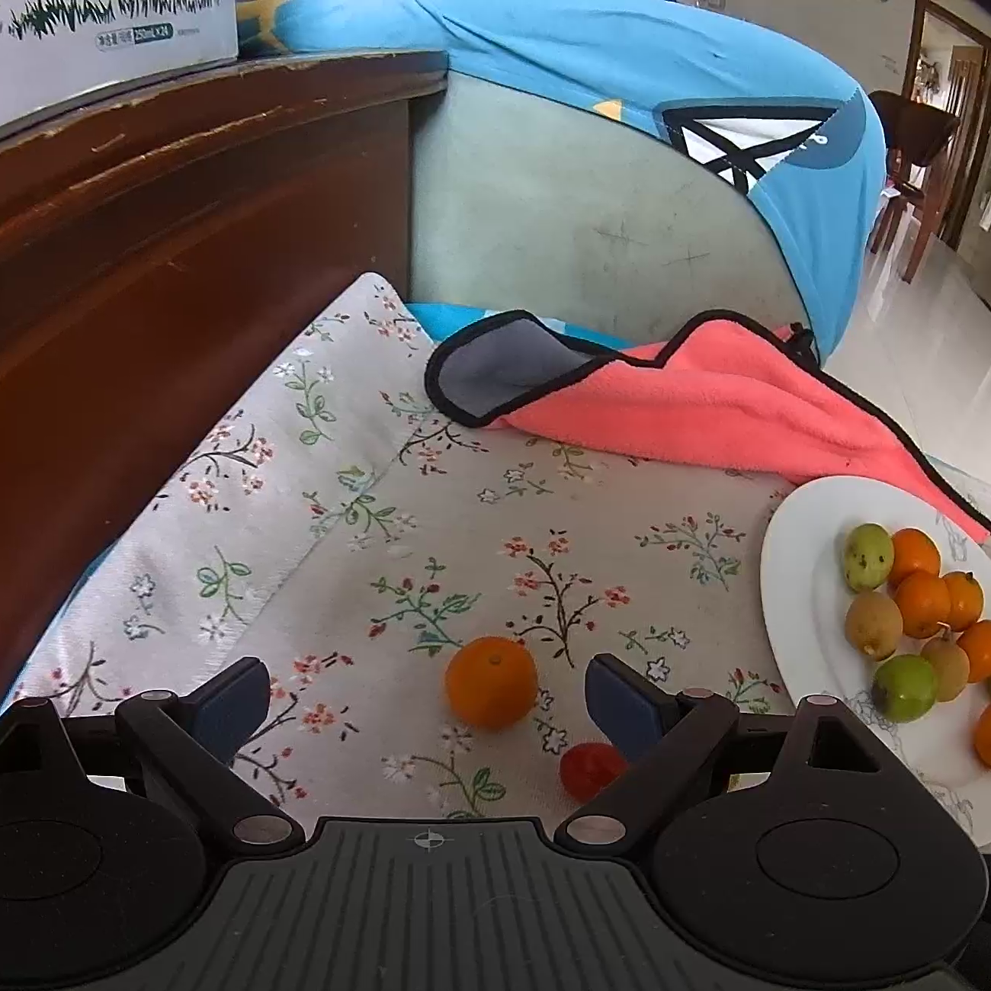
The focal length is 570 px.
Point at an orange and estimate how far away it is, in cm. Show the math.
Pixel: (492, 683)
Endpoints: (491, 636), (491, 731)
Span in pixels = 731 − 636 = 95 px
Real span ≈ 3.0 cm
Depth = focal length × real span ÷ span in pixels = 570 × 3.0 ÷ 95 = 18.0 cm
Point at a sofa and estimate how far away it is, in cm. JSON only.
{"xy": [568, 214], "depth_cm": 32.2}
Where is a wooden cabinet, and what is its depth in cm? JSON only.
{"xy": [49, 321], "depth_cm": 13.6}
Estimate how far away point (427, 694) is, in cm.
18.6
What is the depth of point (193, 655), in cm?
19.1
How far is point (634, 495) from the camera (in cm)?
25.4
